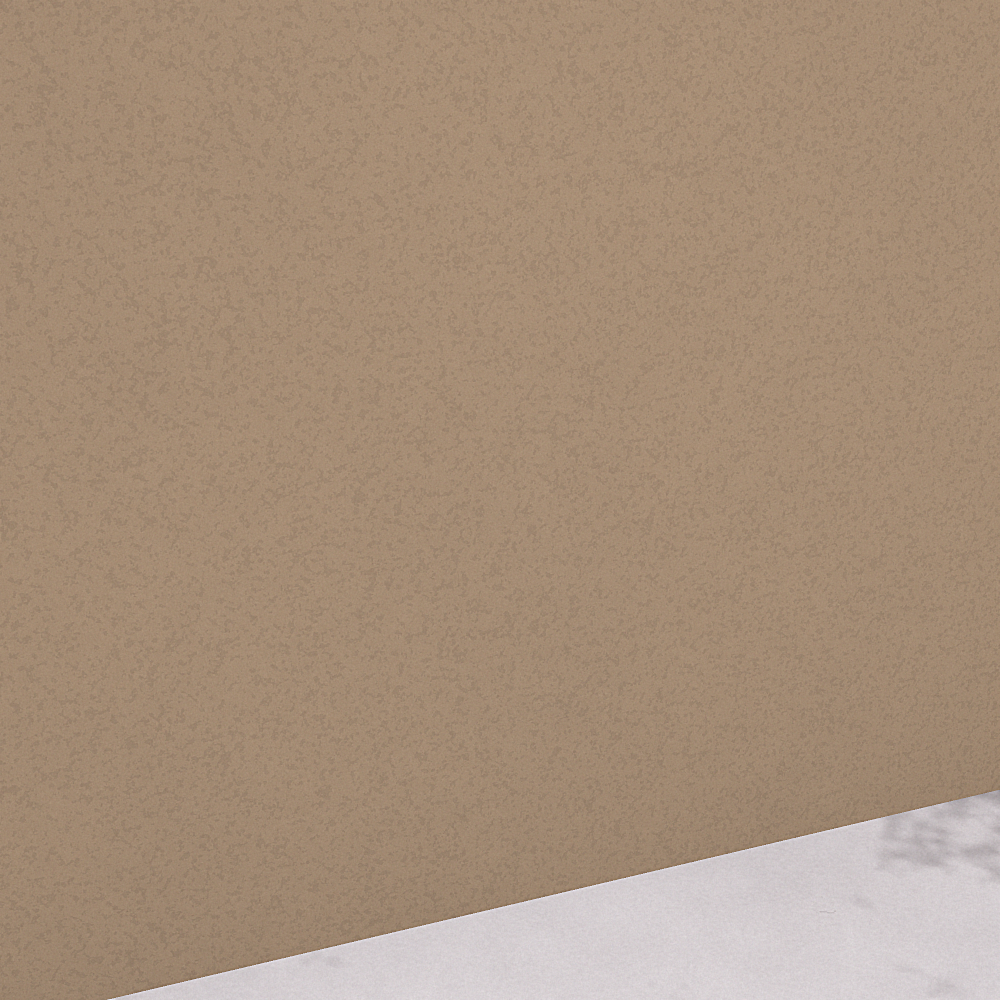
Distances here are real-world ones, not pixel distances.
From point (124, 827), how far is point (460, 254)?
8.3 centimetres

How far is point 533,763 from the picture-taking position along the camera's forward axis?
0.738 feet

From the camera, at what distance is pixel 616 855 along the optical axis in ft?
0.776

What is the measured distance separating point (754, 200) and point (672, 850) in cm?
9.6

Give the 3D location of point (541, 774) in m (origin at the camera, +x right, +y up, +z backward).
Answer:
(0.006, -0.038, -0.226)

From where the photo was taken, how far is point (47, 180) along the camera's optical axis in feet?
0.569

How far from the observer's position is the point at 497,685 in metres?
0.218

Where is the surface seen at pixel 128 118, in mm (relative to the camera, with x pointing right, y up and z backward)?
(-40, 41, -174)

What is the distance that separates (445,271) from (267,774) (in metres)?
0.069

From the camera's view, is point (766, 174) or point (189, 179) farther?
point (766, 174)

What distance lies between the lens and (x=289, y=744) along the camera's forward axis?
209 mm

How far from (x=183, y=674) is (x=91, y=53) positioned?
0.244 ft

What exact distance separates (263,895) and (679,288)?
96 millimetres

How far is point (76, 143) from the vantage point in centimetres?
17.3

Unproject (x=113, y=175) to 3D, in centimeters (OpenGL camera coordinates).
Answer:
(-4.2, 3.5, -17.6)

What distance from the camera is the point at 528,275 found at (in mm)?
198

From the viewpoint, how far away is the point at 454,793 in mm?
222

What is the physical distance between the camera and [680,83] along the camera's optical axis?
0.197 m

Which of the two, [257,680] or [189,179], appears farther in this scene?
[257,680]

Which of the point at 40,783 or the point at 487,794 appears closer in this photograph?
the point at 40,783

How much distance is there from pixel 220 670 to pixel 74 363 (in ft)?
0.143
